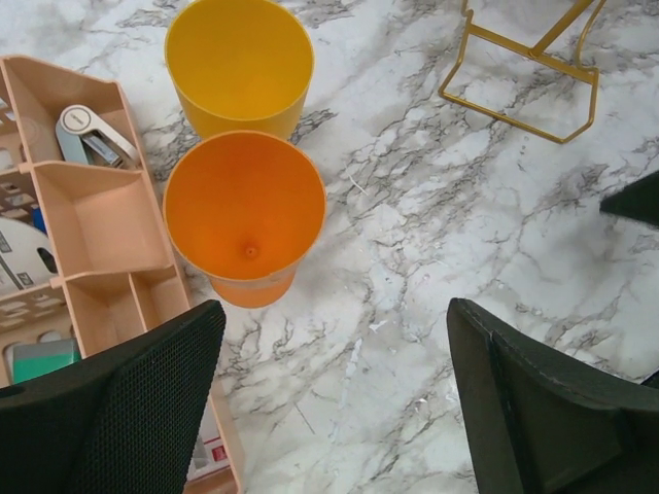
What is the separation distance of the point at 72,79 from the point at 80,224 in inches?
4.42

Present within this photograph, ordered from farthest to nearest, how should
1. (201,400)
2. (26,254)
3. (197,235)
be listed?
(26,254)
(197,235)
(201,400)

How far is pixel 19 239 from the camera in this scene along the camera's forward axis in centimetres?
31.1

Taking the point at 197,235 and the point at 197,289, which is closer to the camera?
the point at 197,235

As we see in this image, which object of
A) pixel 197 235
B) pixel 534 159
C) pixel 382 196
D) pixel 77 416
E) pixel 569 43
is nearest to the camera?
pixel 77 416

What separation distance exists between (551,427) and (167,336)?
0.085 meters

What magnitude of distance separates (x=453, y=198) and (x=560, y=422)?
1.277 ft

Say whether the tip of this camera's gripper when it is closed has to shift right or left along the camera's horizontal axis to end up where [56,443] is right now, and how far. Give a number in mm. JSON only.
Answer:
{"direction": "left", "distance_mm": 42}

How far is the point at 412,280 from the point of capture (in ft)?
1.353

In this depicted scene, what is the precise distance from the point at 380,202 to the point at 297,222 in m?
0.154

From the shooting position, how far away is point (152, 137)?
41.0 cm

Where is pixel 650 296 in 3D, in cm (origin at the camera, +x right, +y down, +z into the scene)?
(33.8, 5.3, 44.5)

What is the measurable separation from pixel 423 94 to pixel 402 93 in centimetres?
2.4

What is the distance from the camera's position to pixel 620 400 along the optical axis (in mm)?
62

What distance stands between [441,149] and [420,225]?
87 mm

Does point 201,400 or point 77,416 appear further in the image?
point 201,400

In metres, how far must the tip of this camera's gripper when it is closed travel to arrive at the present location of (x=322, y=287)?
0.250

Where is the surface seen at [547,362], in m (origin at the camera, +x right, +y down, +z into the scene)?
(0.044, 0.023, 0.087)

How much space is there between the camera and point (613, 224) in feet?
1.509

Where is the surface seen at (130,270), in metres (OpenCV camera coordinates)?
(-0.138, 0.016, 0.317)

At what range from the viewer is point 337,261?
0.406 meters

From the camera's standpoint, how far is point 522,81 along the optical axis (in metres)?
0.487

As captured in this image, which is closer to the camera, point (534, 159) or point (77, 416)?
point (77, 416)

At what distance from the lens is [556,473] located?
0.228ft

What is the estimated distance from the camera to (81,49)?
1.383 feet

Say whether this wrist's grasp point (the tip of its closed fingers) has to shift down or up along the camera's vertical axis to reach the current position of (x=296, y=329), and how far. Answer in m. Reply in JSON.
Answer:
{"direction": "down", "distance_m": 0.051}

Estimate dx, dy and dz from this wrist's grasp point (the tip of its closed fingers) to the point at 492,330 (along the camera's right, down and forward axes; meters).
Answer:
(0.038, 0.000, -0.042)
